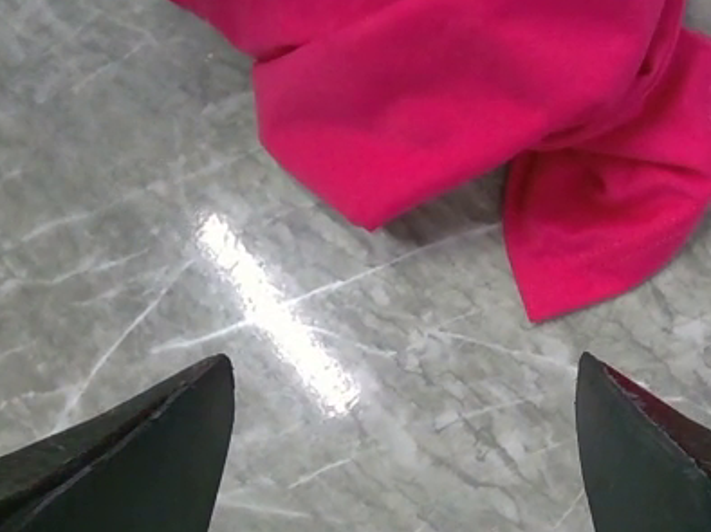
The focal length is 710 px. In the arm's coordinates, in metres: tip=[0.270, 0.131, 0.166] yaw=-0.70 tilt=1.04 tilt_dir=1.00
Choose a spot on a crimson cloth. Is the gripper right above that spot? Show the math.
Crimson cloth: pixel (450, 18)
Spot straight below the gripper: (497, 386)
Offset right in the picture ~ -0.002 m
Offset up in the picture ~ 0.117 m
Picture right, in the arm's axes = (cos(yaw), sin(yaw)) = (cos(-0.70), sin(-0.70)) = (0.765, -0.644)
Picture up, in the arm's axes = (-sin(yaw), cos(yaw)) = (0.644, 0.765)
Move = offset right * picture right + offset up * picture up = -0.002 * (0.765, -0.644) + 0.117 * (0.644, 0.765) = (0.074, 0.091) m
Target = tip + move = (0.270, 0.131) + (0.074, 0.091) = (0.344, 0.222) m
Length of the move = sqrt(0.074**2 + 0.091**2) = 0.117 m
Lined up (within 0.02 m)? 0.117 >= 0.02, so no
